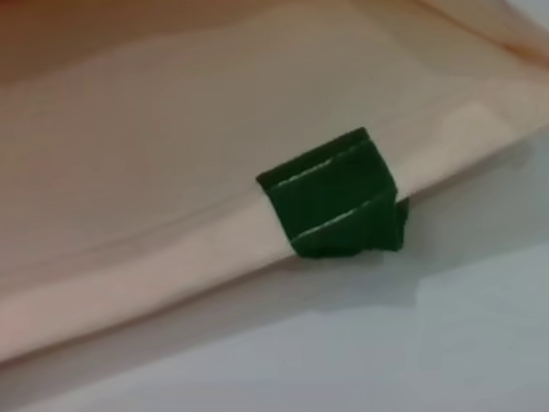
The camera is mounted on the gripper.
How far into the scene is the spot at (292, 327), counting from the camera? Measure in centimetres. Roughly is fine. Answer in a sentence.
The spot at (292, 327) appears at a camera distance of 29 cm.
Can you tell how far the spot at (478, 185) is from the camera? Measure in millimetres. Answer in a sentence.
The spot at (478, 185) sits 317 mm from the camera.
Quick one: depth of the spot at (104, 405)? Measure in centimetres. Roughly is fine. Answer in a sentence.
The camera sees the spot at (104, 405) at a depth of 28 cm.
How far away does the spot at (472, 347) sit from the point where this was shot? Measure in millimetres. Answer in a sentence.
In camera coordinates, the spot at (472, 347) has a depth of 272 mm.
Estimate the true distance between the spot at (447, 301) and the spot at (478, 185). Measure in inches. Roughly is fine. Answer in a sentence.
The 3D distance between the spot at (447, 301) and the spot at (478, 185) comes to 2 in.
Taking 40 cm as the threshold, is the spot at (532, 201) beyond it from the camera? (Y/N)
N
